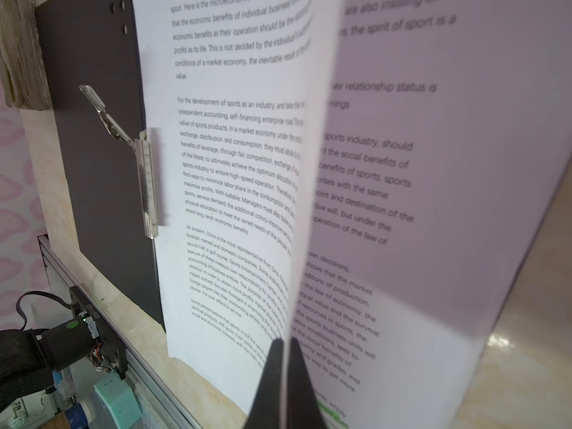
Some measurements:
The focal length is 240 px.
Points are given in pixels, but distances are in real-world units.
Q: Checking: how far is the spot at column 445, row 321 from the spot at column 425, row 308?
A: 0.008 meters
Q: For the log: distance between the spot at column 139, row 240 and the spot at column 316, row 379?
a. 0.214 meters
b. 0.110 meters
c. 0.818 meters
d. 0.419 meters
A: a.
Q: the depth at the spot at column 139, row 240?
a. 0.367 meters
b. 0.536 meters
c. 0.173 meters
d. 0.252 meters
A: d.
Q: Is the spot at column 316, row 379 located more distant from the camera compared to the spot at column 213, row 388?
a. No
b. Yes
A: a.
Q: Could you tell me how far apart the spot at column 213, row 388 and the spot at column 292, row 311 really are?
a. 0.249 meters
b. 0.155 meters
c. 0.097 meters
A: b.
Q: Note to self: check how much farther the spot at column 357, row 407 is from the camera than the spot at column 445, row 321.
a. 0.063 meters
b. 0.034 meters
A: b.
